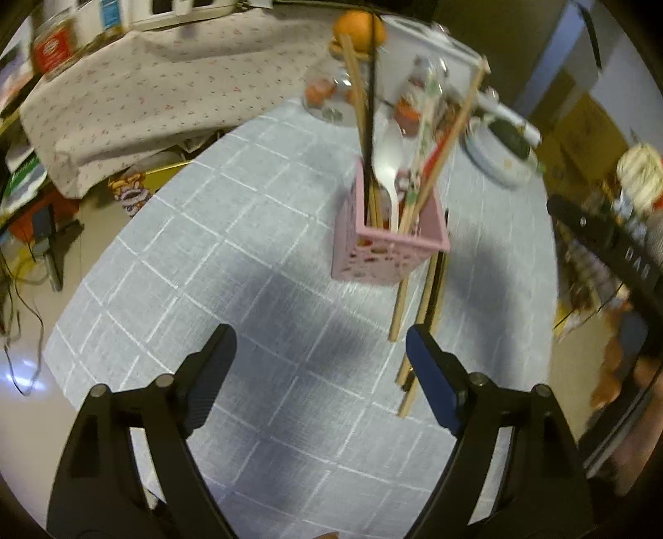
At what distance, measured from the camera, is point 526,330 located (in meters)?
0.267

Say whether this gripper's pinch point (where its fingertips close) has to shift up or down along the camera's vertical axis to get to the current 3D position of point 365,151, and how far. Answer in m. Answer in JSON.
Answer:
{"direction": "up", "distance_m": 0.117}

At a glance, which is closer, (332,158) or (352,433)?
(352,433)

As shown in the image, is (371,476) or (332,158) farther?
(332,158)

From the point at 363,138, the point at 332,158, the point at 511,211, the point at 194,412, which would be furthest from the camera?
the point at 511,211

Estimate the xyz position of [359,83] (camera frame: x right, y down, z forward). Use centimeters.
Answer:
(2.8, -13.0, 15.2)

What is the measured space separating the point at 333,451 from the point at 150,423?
0.633 ft

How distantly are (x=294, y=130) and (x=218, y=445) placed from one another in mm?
407

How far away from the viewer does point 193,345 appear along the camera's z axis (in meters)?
0.205

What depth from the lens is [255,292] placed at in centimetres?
23.7

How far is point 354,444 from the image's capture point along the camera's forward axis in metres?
0.189

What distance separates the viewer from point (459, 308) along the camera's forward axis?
265 millimetres

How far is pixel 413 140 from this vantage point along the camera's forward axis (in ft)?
1.290

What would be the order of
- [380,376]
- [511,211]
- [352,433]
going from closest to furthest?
[352,433], [380,376], [511,211]

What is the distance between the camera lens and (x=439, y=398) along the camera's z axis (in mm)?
75

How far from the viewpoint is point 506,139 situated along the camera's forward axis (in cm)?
32.5

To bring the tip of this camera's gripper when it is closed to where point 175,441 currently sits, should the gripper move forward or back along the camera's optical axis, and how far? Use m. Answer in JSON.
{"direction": "back", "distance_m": 0.084}

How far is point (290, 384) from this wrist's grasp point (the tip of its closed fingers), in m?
0.109

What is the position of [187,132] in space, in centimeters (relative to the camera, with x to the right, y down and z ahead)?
(-29.0, -28.2, 44.8)

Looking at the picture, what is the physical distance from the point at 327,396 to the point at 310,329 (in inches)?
2.57

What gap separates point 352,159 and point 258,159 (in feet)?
0.427

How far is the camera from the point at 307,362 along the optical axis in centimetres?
21.8

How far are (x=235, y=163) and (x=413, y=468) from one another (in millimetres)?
412

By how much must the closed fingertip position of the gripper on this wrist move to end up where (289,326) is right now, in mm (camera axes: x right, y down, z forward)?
(-28, 25, 99)

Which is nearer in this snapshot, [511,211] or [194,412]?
[194,412]

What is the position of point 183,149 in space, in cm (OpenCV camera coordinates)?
(-34.0, -28.1, 52.5)

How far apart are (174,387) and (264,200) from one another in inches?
9.65
